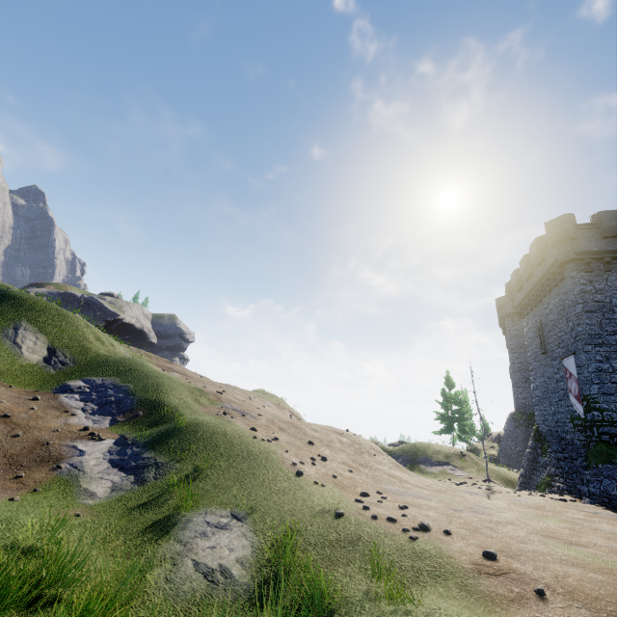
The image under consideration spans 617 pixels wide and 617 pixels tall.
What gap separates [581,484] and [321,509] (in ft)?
60.0

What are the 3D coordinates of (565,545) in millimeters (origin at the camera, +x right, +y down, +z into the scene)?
(6627, 6105, 7957)

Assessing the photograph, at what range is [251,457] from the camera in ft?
37.6

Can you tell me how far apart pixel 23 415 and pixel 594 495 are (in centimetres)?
2622

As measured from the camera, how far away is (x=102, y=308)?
58875 mm

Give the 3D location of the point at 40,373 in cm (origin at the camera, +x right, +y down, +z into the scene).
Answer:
(-1450, 353, 1672)

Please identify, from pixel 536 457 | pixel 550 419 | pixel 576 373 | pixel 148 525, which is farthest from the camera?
pixel 536 457

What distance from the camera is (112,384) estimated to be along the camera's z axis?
55.3ft

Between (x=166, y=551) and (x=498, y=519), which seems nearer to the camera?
(x=166, y=551)

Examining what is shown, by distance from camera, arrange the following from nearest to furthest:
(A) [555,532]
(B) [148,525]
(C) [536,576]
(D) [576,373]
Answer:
(C) [536,576]
(B) [148,525]
(A) [555,532]
(D) [576,373]

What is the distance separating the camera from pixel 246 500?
875 centimetres

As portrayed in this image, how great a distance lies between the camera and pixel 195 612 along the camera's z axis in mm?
5242

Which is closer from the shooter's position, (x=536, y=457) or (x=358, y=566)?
(x=358, y=566)

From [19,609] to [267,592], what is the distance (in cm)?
376

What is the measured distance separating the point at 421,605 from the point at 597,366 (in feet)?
65.3

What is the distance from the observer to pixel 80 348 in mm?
20297

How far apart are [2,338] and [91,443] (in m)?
11.4

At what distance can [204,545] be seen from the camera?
6.85 metres

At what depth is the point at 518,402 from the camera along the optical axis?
141 ft

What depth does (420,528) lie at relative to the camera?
25.8ft

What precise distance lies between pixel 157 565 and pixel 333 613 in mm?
3504

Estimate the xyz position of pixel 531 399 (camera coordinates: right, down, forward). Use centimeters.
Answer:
(3070, 1253, 4244)

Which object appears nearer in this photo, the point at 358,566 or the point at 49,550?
the point at 49,550
